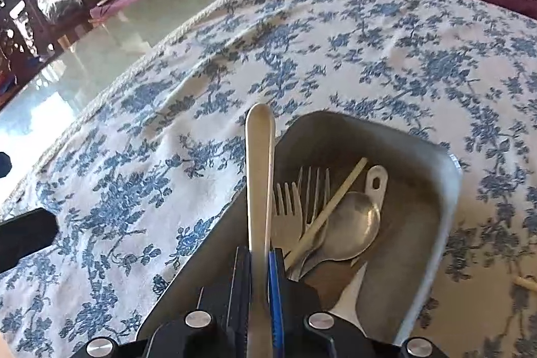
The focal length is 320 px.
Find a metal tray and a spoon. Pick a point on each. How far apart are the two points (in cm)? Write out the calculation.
Metal tray: pixel (424, 176), depth ≈ 20.3 cm
Spoon: pixel (353, 224), depth ≈ 20.1 cm
Difference in the image plane ≈ 6.4 cm
Depth difference = 20.3 − 20.1 = 0.2 cm
Total distance = √(difference in the image plane² + depth difference²) = √(6.4² + 0.2²) = 6.4 cm
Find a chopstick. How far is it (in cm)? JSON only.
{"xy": [344, 187], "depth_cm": 21.6}
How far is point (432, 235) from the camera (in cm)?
19.8
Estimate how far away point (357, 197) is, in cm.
21.2
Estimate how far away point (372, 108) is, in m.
0.290
